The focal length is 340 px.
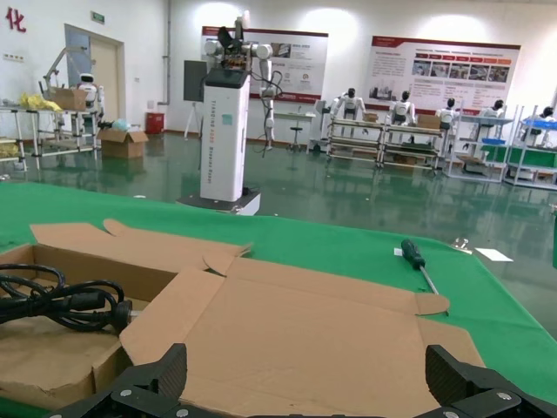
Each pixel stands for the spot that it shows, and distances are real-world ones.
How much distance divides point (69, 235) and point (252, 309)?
1.129 feet

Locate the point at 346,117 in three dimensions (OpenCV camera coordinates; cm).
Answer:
(116.1, -162.7, 595.8)

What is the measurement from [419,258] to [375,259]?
0.267 feet

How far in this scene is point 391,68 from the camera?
5.921 metres

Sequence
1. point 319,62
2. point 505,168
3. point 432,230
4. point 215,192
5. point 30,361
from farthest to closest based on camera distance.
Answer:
point 319,62 > point 505,168 > point 432,230 > point 215,192 > point 30,361

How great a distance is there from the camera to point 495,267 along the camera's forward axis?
257.0 centimetres

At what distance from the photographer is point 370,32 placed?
19.185ft

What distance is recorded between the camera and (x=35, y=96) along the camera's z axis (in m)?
4.088

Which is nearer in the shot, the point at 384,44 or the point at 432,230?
the point at 432,230

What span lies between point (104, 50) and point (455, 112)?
234.27 inches

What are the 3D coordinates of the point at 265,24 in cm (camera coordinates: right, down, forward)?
(-26.1, -335.0, 609.3)

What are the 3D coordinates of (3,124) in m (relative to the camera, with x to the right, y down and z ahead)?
(-3.328, -1.037, 4.057)

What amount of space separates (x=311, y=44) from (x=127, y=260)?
636.9 cm

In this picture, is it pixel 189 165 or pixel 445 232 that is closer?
pixel 445 232

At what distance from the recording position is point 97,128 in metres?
5.169

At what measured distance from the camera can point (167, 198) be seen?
344.2 cm

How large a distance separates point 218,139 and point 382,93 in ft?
14.708

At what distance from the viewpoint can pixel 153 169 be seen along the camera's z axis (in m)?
4.486

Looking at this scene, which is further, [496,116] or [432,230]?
[496,116]

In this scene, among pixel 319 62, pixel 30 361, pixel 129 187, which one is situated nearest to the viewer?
pixel 30 361

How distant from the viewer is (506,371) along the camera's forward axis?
1.306ft

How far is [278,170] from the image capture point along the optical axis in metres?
4.899

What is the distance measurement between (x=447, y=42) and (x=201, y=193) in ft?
17.417
